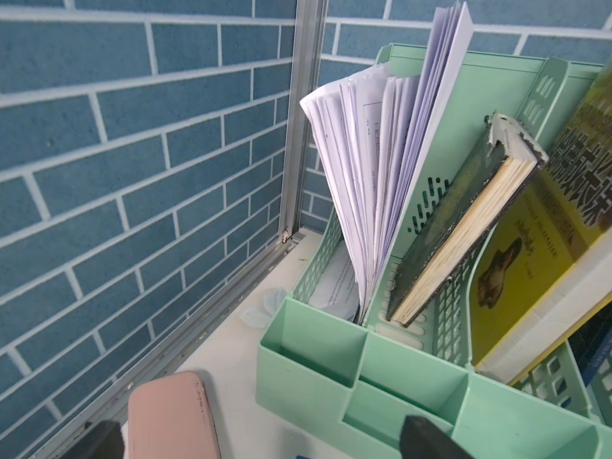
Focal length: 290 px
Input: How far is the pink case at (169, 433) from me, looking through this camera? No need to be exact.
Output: The depth is 23 centimeters.
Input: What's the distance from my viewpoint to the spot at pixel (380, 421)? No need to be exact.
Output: Depth: 27 centimeters.
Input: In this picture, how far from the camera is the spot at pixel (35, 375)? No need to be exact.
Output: The depth is 23 centimeters.
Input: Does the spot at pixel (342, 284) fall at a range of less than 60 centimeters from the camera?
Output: yes
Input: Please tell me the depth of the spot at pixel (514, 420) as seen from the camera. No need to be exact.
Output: It's roughly 26 centimeters from the lens.
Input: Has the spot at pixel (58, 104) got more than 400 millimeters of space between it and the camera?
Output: no
